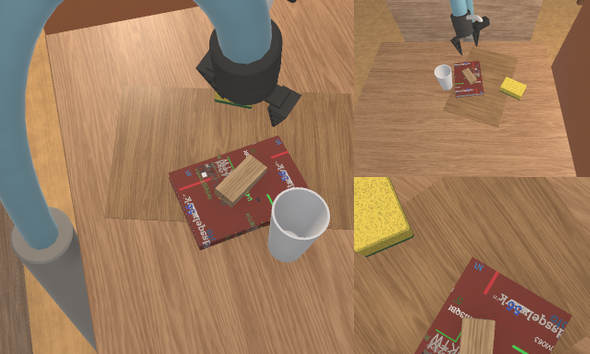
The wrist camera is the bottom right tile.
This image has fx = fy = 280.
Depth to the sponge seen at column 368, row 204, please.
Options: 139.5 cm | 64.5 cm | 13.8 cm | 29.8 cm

29.8 cm

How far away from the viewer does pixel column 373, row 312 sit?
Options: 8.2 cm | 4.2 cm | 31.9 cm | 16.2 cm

31.9 cm

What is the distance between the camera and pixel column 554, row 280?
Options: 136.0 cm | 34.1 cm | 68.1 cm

34.1 cm

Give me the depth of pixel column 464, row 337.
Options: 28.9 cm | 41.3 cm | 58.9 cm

28.9 cm

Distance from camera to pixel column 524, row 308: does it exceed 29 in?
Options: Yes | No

No

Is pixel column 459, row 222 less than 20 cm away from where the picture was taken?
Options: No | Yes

No

